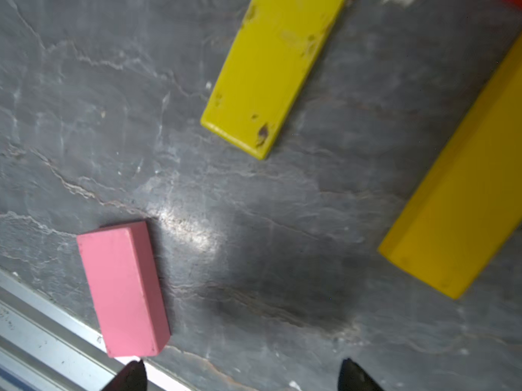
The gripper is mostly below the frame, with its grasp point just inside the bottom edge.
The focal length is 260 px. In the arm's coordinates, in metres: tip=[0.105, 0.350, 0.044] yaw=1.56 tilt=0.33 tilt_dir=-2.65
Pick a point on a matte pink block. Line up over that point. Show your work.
Matte pink block: at (116, 251)
Where the gripper would land: (262, 323)
Gap right in the picture ≈ -0.065 m
Gap up in the picture ≈ 0.035 m
Picture right, in the arm's axes = (cos(yaw), sin(yaw)) = (cos(1.56), sin(1.56)) = (0.011, 1.000)
Picture up, in the arm's axes = (-sin(yaw), cos(yaw)) = (-1.000, 0.011)
Move = gap right × picture right + gap up × picture up = -0.065 × (0.011, 1.000) + 0.035 × (-1.000, 0.011) = (-0.036, -0.065) m
New position = tip + move = (0.105, 0.350) + (-0.036, -0.065) = (0.069, 0.285) m
Length of the move = √((-0.036)² + (-0.065)²) = 0.074 m
Already lined up (within 0.02 m)? 0.074 ≥ 0.02, so no
